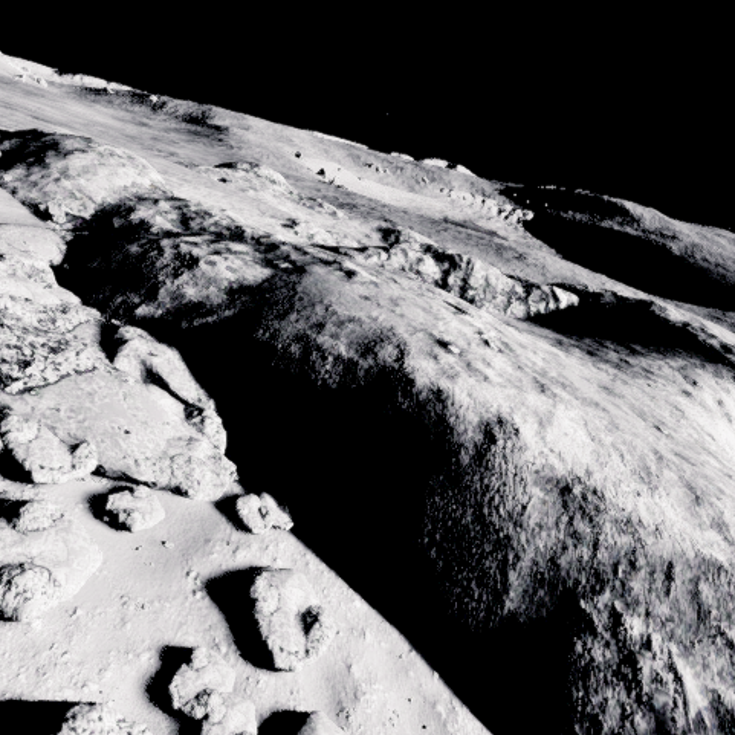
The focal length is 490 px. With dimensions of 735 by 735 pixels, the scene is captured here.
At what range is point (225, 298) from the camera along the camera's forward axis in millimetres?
7550

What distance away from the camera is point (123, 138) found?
55208 millimetres

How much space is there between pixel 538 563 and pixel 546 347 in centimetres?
867

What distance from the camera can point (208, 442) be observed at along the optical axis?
601cm

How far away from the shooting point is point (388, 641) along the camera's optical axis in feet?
18.1

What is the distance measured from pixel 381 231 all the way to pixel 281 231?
17.2 metres

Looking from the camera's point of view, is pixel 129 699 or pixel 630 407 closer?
pixel 129 699

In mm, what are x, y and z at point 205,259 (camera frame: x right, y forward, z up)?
(-2714, 8067, 1836)

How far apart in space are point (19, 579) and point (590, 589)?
5793 millimetres

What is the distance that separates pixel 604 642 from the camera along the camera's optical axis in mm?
5732

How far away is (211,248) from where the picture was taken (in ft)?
28.5

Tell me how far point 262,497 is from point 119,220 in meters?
6.80

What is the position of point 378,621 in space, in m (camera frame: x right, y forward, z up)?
(0.12, 5.68, -2.86)

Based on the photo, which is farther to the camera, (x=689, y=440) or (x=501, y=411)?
(x=689, y=440)

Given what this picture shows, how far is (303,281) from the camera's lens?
838 centimetres

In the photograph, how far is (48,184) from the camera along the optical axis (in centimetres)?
955

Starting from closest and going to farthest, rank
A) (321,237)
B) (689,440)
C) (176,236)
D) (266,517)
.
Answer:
(266,517)
(176,236)
(689,440)
(321,237)

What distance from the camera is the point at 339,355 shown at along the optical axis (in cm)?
681

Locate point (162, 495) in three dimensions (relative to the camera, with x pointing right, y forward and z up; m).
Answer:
(-2.21, 5.29, -1.37)

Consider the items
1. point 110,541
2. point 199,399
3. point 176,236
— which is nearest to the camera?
point 110,541

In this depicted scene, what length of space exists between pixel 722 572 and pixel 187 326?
7804 mm

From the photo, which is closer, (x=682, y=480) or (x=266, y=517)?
(x=266, y=517)

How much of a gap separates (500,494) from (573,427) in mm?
1872
